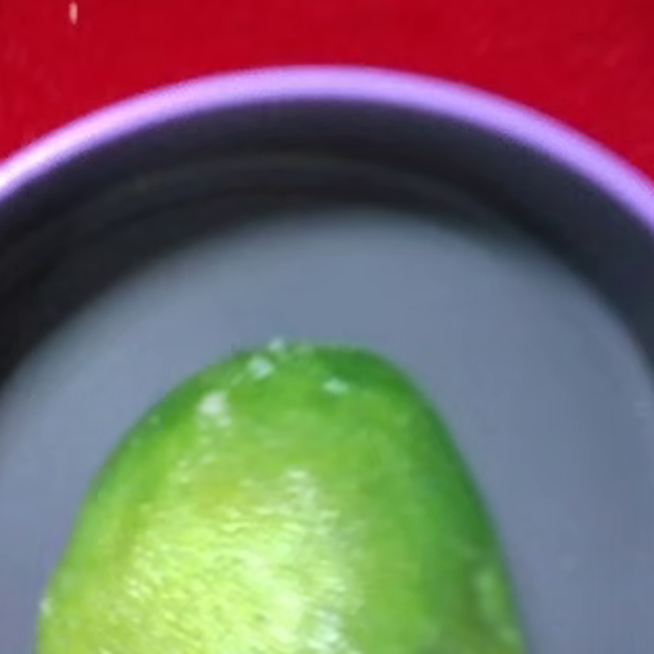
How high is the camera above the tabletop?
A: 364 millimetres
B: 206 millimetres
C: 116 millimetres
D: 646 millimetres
B: 206 millimetres

